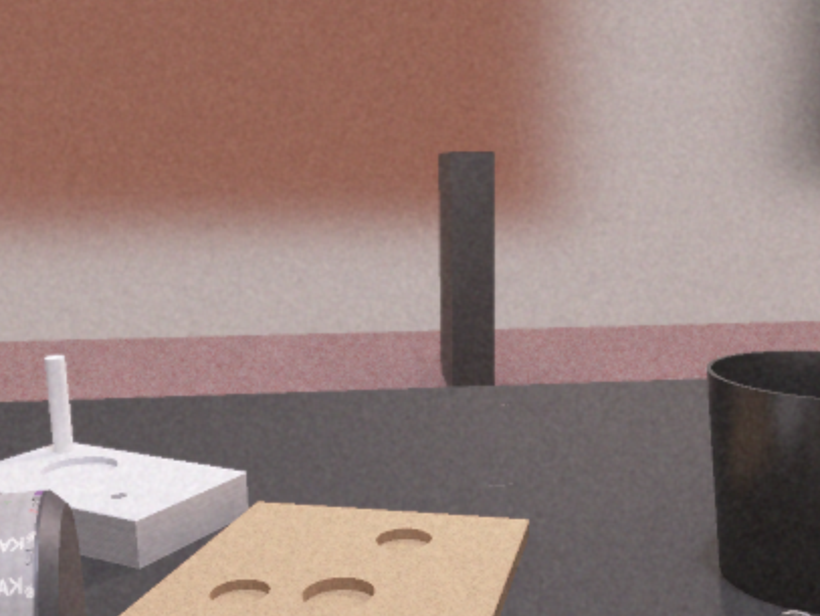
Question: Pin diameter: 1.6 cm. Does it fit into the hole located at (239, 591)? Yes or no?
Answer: yes

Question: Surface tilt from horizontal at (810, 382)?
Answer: 84 degrees

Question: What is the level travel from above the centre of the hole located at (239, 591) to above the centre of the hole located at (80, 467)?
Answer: 15.7 cm

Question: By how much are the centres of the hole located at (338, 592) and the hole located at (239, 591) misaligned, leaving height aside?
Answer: 3.8 cm

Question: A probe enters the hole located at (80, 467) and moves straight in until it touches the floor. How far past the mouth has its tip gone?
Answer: 0.4 cm

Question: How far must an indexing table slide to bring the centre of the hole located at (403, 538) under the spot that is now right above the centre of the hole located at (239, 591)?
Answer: 7.9 cm

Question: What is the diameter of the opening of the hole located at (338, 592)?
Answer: 2.8 cm

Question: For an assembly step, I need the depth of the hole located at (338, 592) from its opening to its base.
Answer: 0.5 cm

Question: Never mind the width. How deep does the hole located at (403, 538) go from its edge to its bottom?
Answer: 0.5 cm

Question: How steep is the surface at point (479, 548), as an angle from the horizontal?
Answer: 0 degrees

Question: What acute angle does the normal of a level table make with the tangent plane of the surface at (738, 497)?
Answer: 6 degrees

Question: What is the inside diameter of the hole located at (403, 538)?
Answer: 2.5 cm

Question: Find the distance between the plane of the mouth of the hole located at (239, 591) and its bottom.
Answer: 0.4 cm

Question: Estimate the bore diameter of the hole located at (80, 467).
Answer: 3.6 cm

